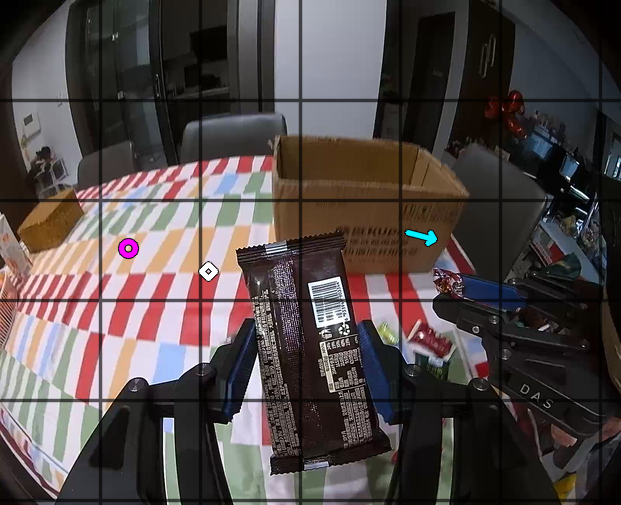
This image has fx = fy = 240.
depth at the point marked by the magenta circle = 36 cm.
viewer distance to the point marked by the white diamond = 33 cm.
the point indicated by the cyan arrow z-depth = 28 cm.
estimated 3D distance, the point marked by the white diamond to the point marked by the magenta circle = 20 cm.
